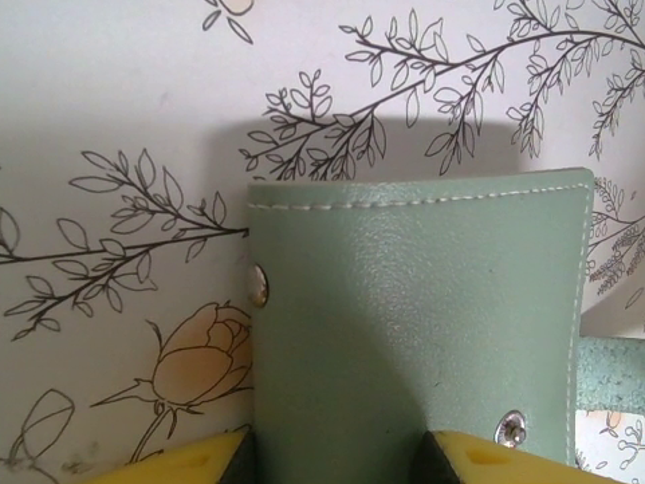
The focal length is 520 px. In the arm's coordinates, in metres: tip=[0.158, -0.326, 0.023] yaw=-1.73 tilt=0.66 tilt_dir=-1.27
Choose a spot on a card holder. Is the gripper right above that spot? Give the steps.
Card holder: at (420, 330)
Spot straight below the gripper: (340, 454)
Gap right in the image ~ 0.009 m
Gap up in the image ~ 0.024 m
Image right, in the arm's axes = (cos(yaw), sin(yaw)) = (cos(-1.73), sin(-1.73)) = (-0.159, -0.987)
Image up, in the arm's axes = (-sin(yaw), cos(yaw)) = (0.987, -0.159)
Move = gap right * image right + gap up * image up = 0.009 * (-0.159, -0.987) + 0.024 * (0.987, -0.159) = (0.022, -0.013) m
Target = tip + move = (0.158, -0.326) + (0.022, -0.013) = (0.180, -0.339) m
Length of the move = sqrt(0.022**2 + (-0.013)**2) = 0.026 m
Lined up (within 0.02 m)? 0.026 >= 0.02, so no
